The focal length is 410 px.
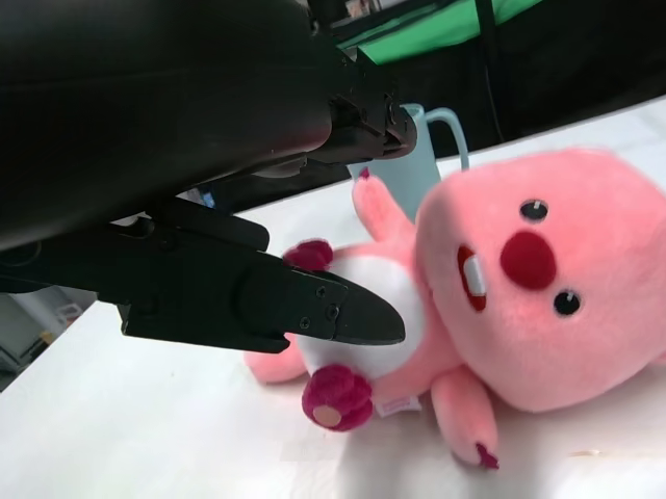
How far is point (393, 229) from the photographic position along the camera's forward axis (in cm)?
24.6

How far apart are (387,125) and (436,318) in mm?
99

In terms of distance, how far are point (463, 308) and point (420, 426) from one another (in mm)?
86

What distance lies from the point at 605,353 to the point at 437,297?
2.67 inches

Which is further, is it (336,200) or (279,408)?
(336,200)

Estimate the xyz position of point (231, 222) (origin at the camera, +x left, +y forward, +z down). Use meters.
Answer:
(0.028, 0.109, -0.007)

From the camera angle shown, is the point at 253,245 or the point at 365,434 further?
the point at 365,434

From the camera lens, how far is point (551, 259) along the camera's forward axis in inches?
6.23

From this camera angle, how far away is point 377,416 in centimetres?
23.8

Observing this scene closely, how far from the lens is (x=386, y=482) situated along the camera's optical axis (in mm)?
203

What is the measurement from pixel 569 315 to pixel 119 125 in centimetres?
16.1

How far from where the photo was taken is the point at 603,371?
162 mm

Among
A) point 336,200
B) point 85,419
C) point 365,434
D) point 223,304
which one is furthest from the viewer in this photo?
point 336,200

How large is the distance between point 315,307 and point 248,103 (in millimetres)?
55

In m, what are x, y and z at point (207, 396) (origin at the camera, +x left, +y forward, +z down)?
(0.097, 0.303, 0.109)

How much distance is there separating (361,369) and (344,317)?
0.09 m

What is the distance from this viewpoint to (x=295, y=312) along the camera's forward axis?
106mm

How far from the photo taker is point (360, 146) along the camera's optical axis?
13.3 centimetres

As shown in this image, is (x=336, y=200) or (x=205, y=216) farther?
(x=336, y=200)

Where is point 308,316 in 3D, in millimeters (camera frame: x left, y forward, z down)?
(8, 108, 17)

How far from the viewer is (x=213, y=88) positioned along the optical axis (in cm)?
7.0

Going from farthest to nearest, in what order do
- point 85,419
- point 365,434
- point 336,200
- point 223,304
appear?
point 336,200
point 85,419
point 365,434
point 223,304

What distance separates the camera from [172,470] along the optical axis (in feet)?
0.84
